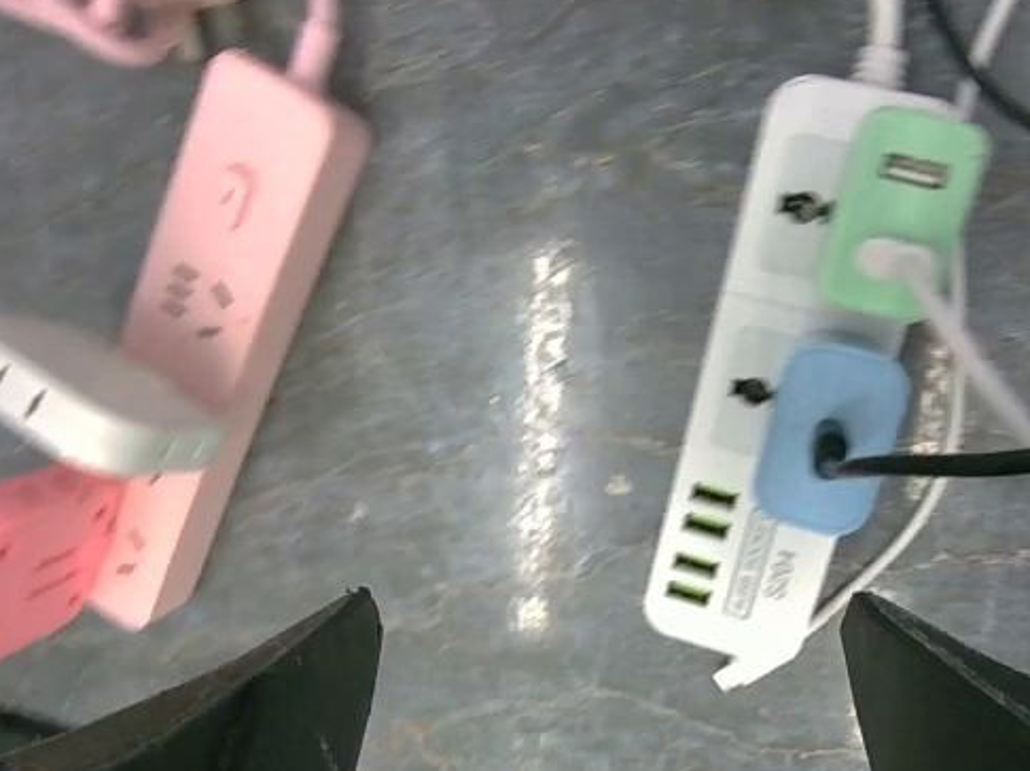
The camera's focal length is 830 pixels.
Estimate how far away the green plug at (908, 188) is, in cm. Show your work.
Actual size ≈ 4.0 cm
Opposite edges: (870, 314), (932, 113)
Apparent size = √((932 - 870)² + (314 - 113)²) = 210 px
Depth = focal length · actual size / apparent size = 830 · 4.0 / 210 = 15.8 cm
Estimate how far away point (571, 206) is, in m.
0.255
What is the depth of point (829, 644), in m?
0.272
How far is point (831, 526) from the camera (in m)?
0.187
